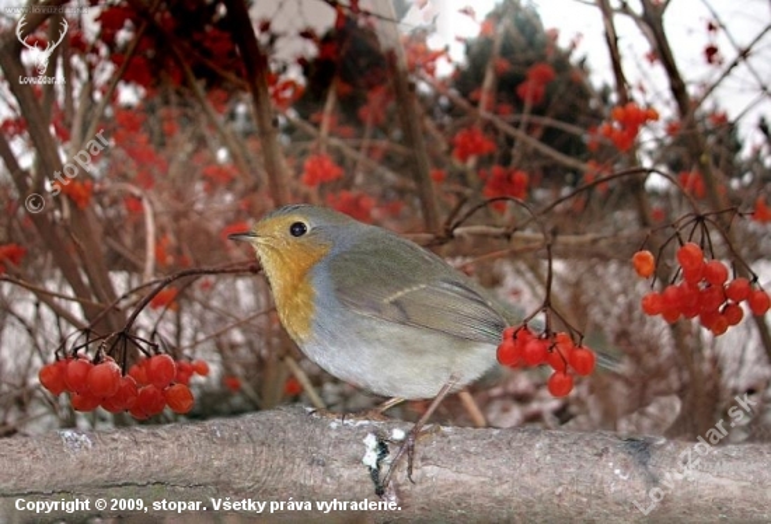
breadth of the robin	2.2 in
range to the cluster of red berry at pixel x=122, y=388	17.9 in
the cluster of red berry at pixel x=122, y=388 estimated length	2.2 in
